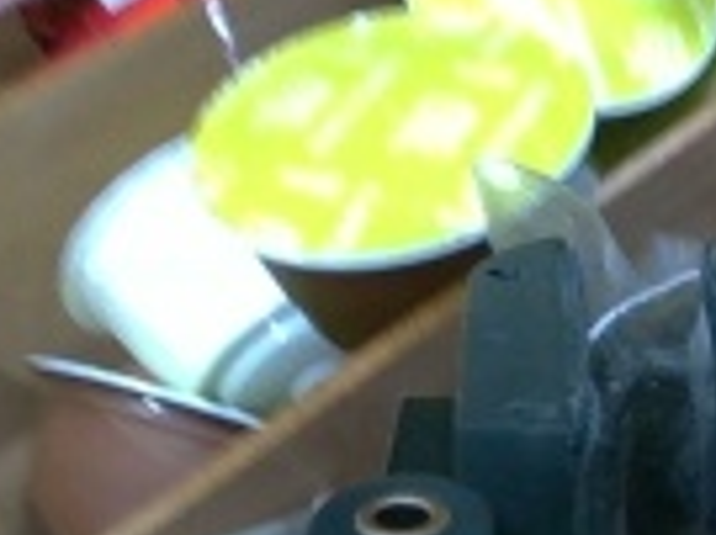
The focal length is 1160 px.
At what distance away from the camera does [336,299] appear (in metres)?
0.144

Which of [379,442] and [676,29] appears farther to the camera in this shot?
[676,29]

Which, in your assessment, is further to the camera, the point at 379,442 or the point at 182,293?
the point at 182,293

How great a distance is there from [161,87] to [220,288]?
0.033m

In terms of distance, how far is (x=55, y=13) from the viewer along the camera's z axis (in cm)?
19.9

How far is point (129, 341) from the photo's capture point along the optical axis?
0.178 m

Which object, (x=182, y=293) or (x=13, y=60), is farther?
(x=13, y=60)

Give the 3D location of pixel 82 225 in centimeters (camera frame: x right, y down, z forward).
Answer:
(-4.2, -0.7, 18.9)

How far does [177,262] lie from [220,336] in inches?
0.50

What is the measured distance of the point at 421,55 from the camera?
0.154m

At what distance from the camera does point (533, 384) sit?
0.078m

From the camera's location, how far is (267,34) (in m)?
0.186

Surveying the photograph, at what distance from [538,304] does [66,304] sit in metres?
0.111

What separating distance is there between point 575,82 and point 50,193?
83 mm

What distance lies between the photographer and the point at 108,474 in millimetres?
155

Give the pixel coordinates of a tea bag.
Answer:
(633, 500)

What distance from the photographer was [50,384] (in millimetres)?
168

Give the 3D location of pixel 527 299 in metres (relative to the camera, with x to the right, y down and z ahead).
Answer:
(0.014, 0.003, 0.091)
